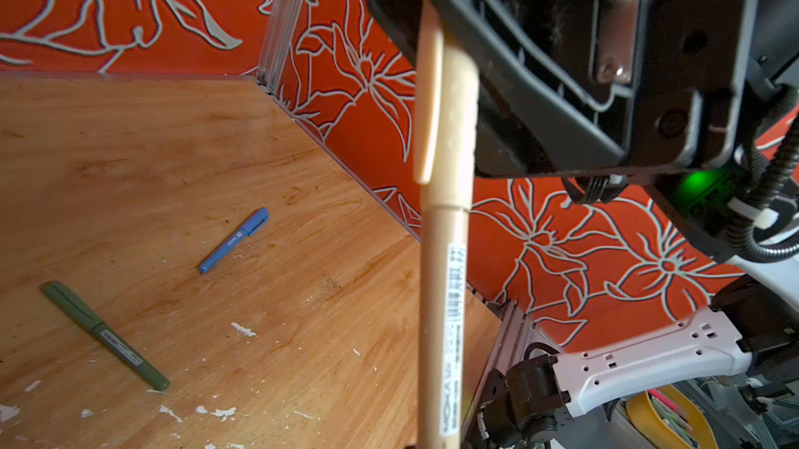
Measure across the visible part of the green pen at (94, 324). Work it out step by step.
True span ~ 13.9 cm
Edges: (46, 283), (167, 387)
Apparent span = sqrt((167 - 46)**2 + (387 - 283)**2) = 160 px
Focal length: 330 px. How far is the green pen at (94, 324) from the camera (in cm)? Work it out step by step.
Depth = focal length * true span / apparent span = 330 * 13.9 / 160 = 28.7 cm
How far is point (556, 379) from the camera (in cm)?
41.1
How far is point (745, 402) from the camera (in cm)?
104.5
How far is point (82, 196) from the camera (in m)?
0.374
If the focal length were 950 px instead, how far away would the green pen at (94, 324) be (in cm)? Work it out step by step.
Depth = focal length * true span / apparent span = 950 * 13.9 / 160 = 82.5 cm
